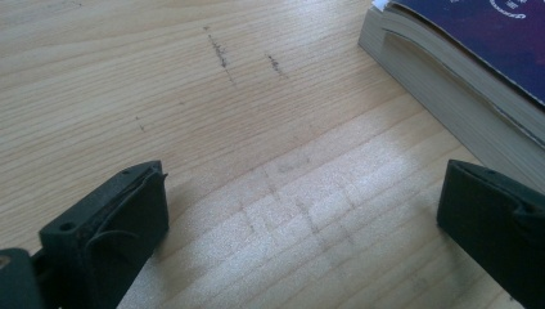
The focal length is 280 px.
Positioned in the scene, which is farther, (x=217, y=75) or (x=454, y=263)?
(x=217, y=75)

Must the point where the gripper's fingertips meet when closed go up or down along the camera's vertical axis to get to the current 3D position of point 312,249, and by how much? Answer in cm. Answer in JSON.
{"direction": "down", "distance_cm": 2.4}

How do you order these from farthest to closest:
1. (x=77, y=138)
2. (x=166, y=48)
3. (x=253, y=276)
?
(x=166, y=48), (x=77, y=138), (x=253, y=276)

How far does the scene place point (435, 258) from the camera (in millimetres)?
91

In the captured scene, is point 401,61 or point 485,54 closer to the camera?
point 485,54

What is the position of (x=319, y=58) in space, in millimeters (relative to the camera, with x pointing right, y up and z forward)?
(22, 45, 130)

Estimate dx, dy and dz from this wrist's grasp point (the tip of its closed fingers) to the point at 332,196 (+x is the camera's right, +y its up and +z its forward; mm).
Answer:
(12, -8, -13)

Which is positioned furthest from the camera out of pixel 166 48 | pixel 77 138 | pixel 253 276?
pixel 166 48

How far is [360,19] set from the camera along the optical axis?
0.465 feet

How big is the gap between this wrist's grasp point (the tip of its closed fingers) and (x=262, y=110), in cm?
3.0

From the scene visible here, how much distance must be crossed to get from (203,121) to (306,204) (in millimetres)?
54

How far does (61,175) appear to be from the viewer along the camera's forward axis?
10.6 centimetres

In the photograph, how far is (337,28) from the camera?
0.455ft

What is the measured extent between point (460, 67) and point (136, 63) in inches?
5.25

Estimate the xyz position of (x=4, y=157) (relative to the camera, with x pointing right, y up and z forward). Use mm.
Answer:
(-106, -1, 110)

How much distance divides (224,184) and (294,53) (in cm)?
7.1

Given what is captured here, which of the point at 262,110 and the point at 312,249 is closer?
the point at 312,249

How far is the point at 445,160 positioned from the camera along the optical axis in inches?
4.18

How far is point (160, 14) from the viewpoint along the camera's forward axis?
0.145 m

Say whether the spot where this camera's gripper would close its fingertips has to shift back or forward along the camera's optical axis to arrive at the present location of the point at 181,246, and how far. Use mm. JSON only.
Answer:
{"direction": "back", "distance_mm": 20}

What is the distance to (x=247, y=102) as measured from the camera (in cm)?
11.9

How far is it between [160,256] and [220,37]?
0.102 metres

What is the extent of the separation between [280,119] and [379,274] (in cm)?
6.7

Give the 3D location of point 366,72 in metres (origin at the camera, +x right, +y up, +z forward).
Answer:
(0.043, 0.037, 0.126)

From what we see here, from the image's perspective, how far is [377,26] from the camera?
0.119m

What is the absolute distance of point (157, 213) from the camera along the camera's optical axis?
0.259ft
